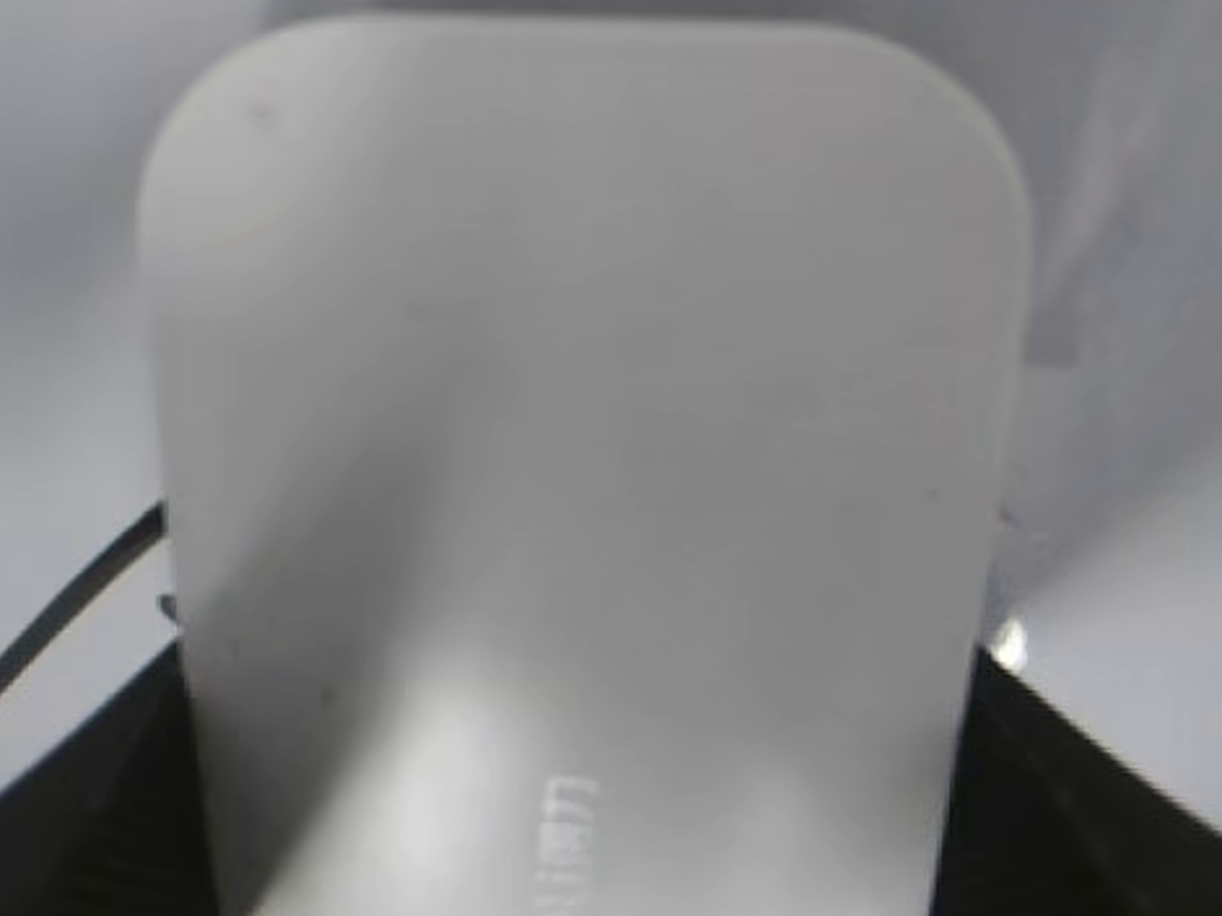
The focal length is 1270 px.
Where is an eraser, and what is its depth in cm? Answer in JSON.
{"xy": [582, 468], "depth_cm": 8.9}
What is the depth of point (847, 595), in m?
0.093
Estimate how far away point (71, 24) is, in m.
0.129
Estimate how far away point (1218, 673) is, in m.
0.149
